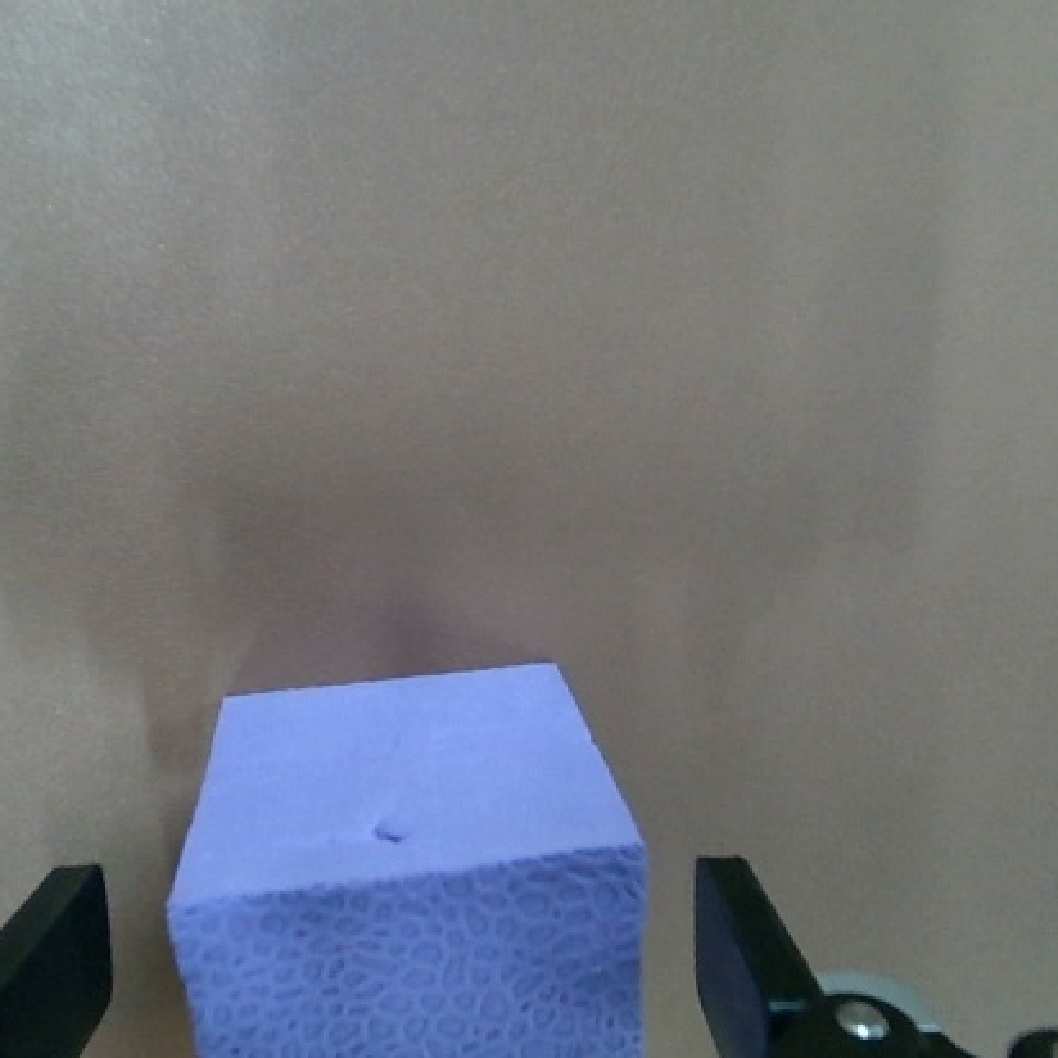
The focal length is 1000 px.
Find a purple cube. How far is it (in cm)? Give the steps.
Location: (407, 907)
Opposite edges: (168, 908), (643, 894)
Size in the image = √((643 − 168)² + (908 − 894)²) = 475 px
Real size ≈ 5.6 cm
Depth = focal length × real size ÷ size in the image = 1000 × 5.6 ÷ 475 = 11.8 cm
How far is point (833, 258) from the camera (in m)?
0.17
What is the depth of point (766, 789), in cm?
18.9
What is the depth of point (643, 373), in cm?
16.7
